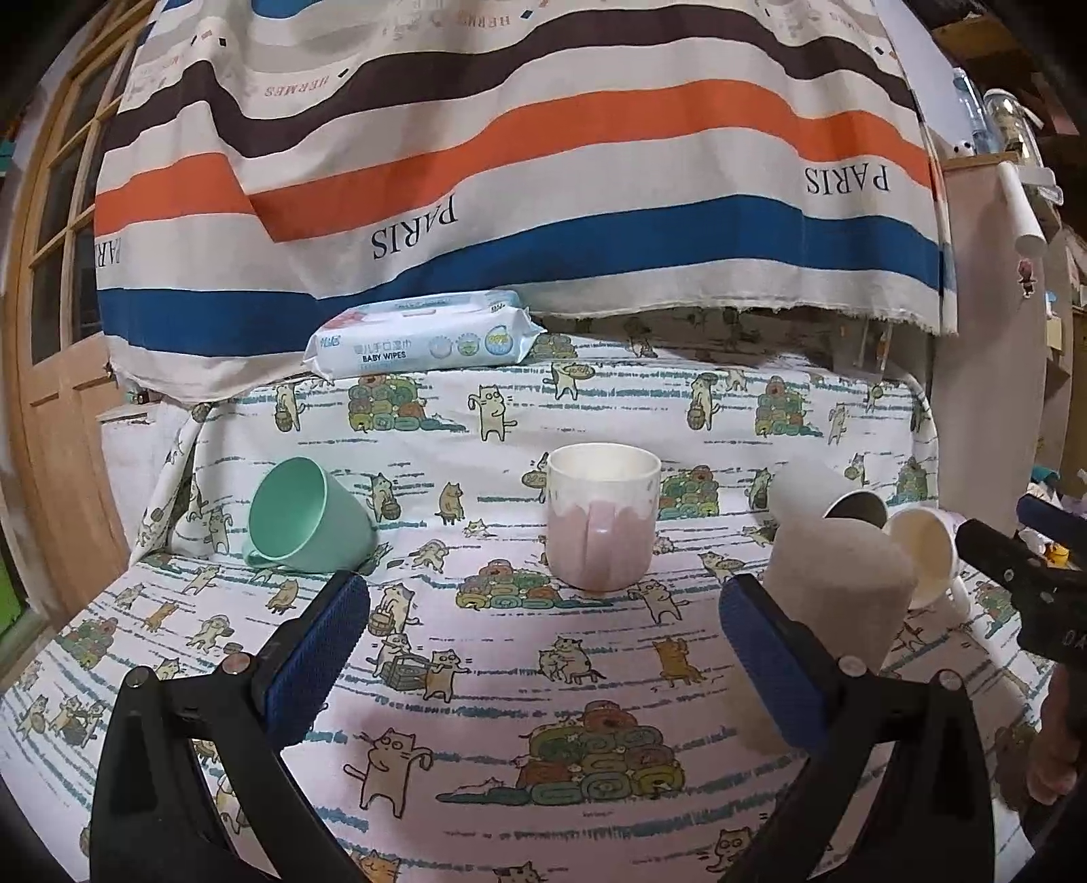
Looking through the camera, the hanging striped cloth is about 34.6 cm away.
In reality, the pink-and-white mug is 7.6 cm wide.
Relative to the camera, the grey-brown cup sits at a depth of 12.1 cm.
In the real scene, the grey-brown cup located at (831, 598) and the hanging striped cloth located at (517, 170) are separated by 42.4 cm, point to point.
